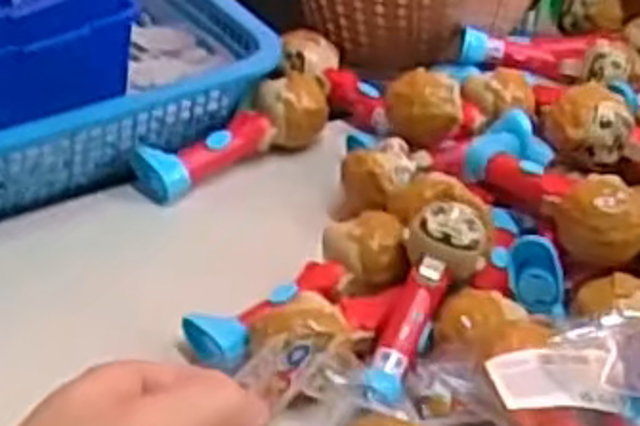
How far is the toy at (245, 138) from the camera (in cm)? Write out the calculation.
Edges: (135, 176), (327, 97)
Physical size ≈ 12.5 cm
Size in the image = √((327 - 135)² + (176 - 97)²) = 208 px
Focal length ≈ 1140 px
Depth = focal length × physical size / size in the image = 1140 × 12.5 / 208 = 68.5 cm
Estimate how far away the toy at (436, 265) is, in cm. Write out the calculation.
Edges: (459, 182), (394, 405)
Physical size ≈ 11.1 cm
Size in the image = √((459 - 394)² + (405 - 182)²) = 232 px
Depth = focal length × physical size / size in the image = 1140 × 11.1 / 232 = 54.5 cm
